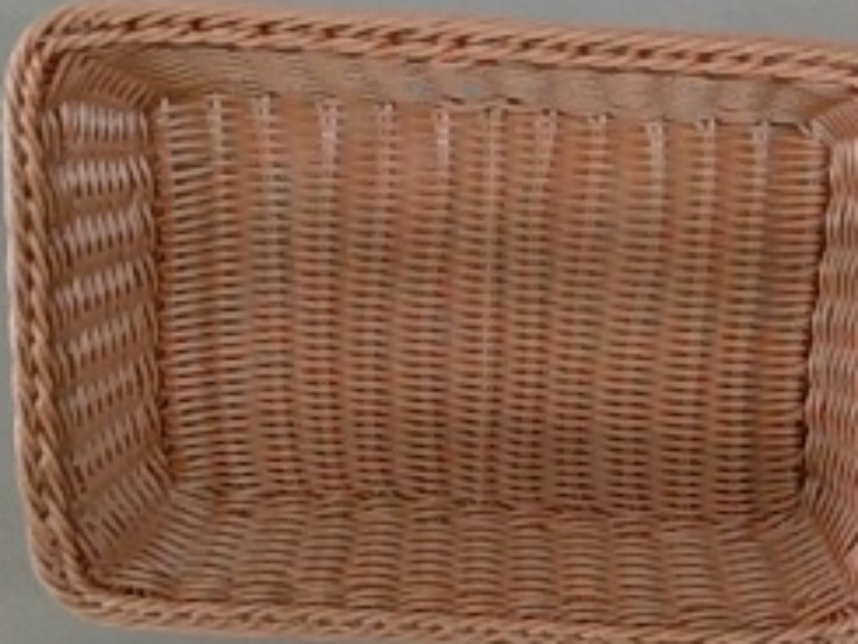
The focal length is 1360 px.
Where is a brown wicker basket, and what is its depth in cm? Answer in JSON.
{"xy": [453, 330], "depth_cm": 57.0}
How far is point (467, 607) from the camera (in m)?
0.541
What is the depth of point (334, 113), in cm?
54.9
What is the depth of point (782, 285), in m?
0.566
